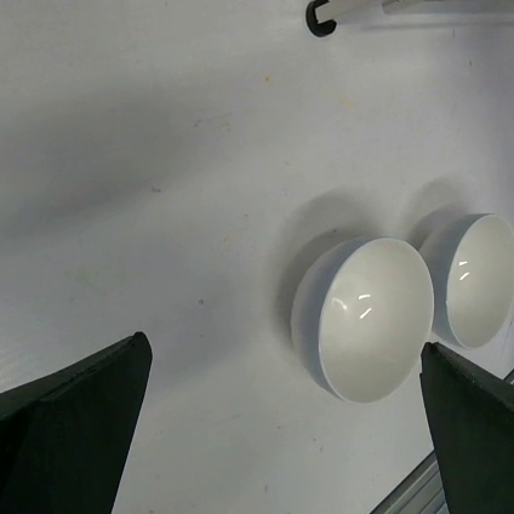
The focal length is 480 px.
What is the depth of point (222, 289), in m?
0.314
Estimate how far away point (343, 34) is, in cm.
34.2
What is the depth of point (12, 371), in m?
0.243
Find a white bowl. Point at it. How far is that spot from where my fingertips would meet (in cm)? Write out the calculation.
Where the fingertips would meet: pixel (283, 350), depth: about 14.9 cm
White bowl: pixel (361, 315), depth: about 38.0 cm
Forward = object depth - fingertip depth = 38.0 - 14.9 = 23.1 cm
Right of the fingertips: about 5.3 cm
Down from the fingertips: about 0.0 cm
Straight-line distance = sqrt(forward^2 + right^2 + down^2) = sqrt(23.1^2 + 5.3^2 + 0.0^2) = 23.7 cm
